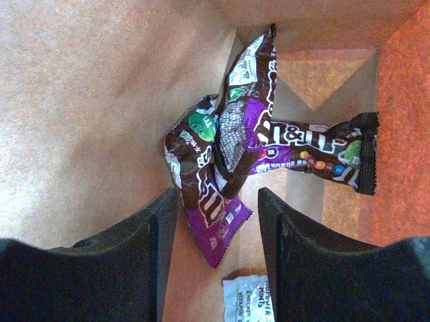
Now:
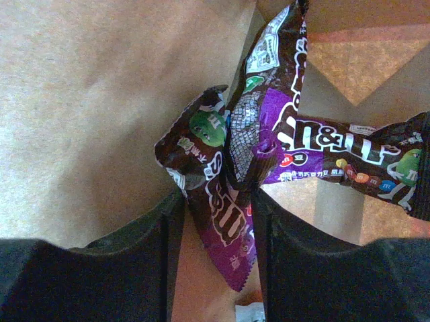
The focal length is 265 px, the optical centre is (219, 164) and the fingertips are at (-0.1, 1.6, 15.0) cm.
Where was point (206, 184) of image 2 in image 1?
[197, 170]
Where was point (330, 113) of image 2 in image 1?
[294, 115]
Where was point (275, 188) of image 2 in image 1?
[252, 180]
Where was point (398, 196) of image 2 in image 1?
[347, 177]
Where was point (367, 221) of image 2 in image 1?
[326, 203]
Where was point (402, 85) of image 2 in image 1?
[347, 94]
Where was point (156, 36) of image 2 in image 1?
[167, 58]
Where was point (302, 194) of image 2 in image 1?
[274, 183]
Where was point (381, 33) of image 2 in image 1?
[330, 54]
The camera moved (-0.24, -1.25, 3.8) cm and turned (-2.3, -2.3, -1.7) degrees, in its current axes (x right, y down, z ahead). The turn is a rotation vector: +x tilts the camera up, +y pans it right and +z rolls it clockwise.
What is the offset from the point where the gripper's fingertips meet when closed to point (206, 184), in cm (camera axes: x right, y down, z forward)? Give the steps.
In image 1: (197, 170)
Lens distortion: small
Without the rotation = (197, 170) rotated by (2.3, 2.3, 1.7) degrees = (208, 159)
Disparity in y = 159 - 184 = -25 px
Pixels from centre = 159 - 164 = -5 px
Depth = (focal length * move down - pixels from centre * move ahead) / disparity = (265 * (-1.25) - (-5) * 3.8) / (-25) = (-331.25 - (-19)) / (-25) = -312.25 / (-25) = 12.5 cm
Right of the camera = (x - centre x) * depth / focal length = (206 - 219) * 12.5 / 265 = -0.6 cm
Down from the camera = (y - centre y) * depth / focal length = (184 - 164) * 12.5 / 265 = 0.9 cm
From the fingertips = (right, down, depth) - fingertips = (-0.6, 0.9, 12.5) - (-0.1, 1.6, 15.0) = (-0.5, -0.7, -2.5) cm
Between the fingers? no
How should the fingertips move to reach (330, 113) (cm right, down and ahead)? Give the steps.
In image 1: (294, 115)
Lens distortion: small
Without the rotation = (294, 115) rotated by (2.3, 2.3, 1.7) degrees = (308, 106)
Disparity in x = 308 - 330 = -22 px
Pixels from centre = 308 - 219 = 89 px
Depth = (focal length * move right - pixels from centre * move ahead) / disparity = (265 * (-0.24) - 89 * 3.8) / (-22) = (-63.6 - 338.2) / (-22) = -401.8 / (-22) = 18.3 cm
Right of the camera ≈ 7.8 cm
Down from the camera ≈ -3.6 cm
From the fingertips = (right, down, depth) - fingertips = (7.8, -3.6, 18.3) - (-0.1, 1.6, 15.0) = (7.9, -5.2, 3.3) cm
Between the fingers? no
